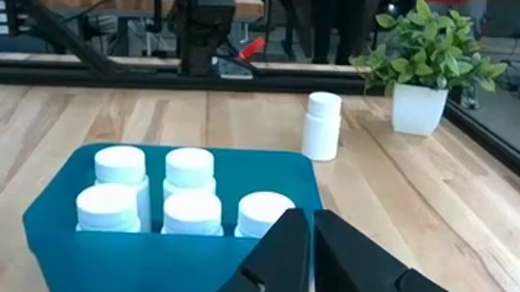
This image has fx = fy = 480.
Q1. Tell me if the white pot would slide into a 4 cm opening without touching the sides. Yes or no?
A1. No.

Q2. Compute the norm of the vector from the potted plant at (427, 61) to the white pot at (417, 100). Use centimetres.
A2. 5.1 cm.

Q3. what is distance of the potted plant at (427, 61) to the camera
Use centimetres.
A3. 58.0 cm.

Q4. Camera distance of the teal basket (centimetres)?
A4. 28.3 cm.

